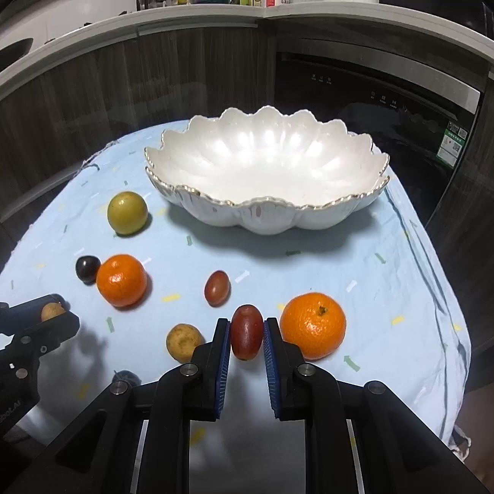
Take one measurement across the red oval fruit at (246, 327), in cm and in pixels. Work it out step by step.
Physical span ≈ 2.9 cm
Endpoints: (245, 360), (247, 304)
Apparent span = √((247 − 245)² + (360 − 304)²) = 56 px
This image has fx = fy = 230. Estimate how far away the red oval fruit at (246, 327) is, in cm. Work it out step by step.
Distance from the camera = focal length × physical span ÷ apparent span = 230 × 2.9 ÷ 56 = 11.9 cm
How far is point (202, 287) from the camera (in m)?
0.197
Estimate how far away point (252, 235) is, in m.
0.236
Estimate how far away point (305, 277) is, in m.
0.201
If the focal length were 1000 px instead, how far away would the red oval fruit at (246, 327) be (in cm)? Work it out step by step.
Distance from the camera = focal length × physical span ÷ apparent span = 1000 × 2.9 ÷ 56 = 51.8 cm
